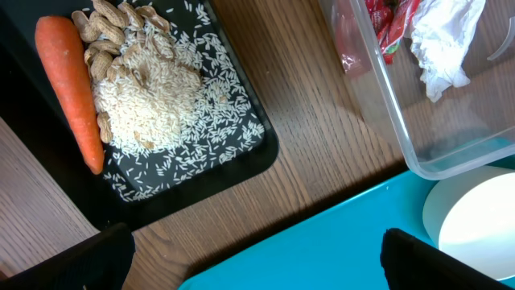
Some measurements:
1. How far forward, along the gripper's axis, is the white napkin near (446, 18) from the tips of the jaws, in centimetres?
15.6 cm.
2. Along the gripper frame's vertical axis, how far is the carrot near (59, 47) from where the gripper points, in centimetres?
A correction of 5.2 cm up.
3. Find the left/right offset of the carrot relative to the tips of the gripper. Report lengths in centimetres.
Something like 15.2 cm left.
